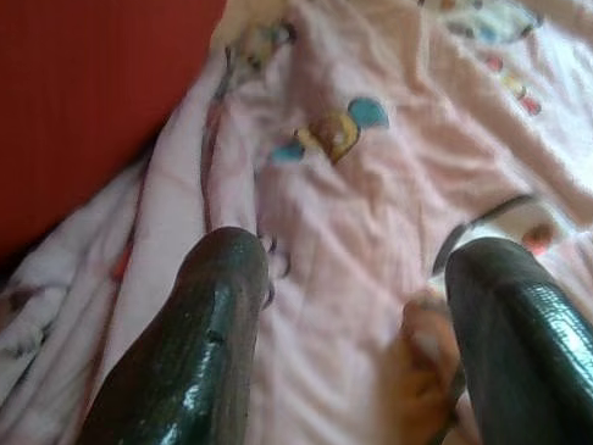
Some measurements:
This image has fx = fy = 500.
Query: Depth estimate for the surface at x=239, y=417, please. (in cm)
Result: Roughly 7.6 cm.
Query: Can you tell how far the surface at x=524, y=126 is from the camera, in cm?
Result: Depth: 53.4 cm.
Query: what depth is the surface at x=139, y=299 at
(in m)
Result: About 0.319 m from the camera.
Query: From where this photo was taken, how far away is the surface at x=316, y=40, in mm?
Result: Close to 581 mm.
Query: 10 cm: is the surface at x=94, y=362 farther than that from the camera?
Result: Yep
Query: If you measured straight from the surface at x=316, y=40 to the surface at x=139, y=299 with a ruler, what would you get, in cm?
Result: Just about 39.2 cm.
